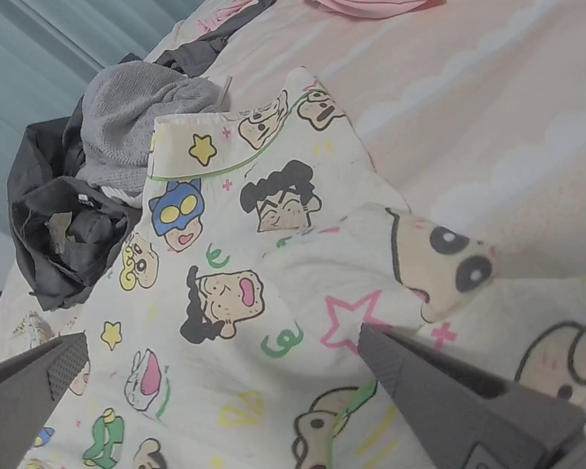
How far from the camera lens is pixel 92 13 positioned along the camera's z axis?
809mm

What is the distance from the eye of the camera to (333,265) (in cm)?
12.6

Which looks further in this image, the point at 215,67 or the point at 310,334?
the point at 215,67

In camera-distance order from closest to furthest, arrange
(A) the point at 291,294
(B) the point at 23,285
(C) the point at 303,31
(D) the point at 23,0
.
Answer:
(A) the point at 291,294 < (C) the point at 303,31 < (B) the point at 23,285 < (D) the point at 23,0

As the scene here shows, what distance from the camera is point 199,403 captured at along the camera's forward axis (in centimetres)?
12.6

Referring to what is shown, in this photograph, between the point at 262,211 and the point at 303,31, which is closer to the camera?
the point at 262,211

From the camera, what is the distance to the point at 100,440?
0.148 meters

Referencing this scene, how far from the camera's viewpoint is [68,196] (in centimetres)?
22.5

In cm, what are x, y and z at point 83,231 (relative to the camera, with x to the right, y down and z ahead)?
(-19.6, 0.3, 22.7)

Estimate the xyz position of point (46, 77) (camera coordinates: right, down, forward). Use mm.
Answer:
(-1163, -754, 921)

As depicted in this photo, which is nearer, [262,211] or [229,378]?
[229,378]

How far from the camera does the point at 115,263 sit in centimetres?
20.1

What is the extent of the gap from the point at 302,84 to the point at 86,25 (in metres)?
1.361

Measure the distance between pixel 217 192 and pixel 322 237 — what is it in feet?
0.294

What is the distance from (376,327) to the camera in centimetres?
10.3

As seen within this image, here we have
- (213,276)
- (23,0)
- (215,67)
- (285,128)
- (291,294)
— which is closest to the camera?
(291,294)

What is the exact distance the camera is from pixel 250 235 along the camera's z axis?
0.157 m

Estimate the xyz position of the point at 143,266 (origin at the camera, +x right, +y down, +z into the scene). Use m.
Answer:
(-0.106, 0.026, 0.191)

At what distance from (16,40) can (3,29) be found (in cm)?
9.0

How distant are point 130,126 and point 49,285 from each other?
0.604 ft

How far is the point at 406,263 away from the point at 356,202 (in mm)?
39

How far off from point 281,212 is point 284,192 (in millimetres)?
13

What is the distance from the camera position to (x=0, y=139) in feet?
3.385
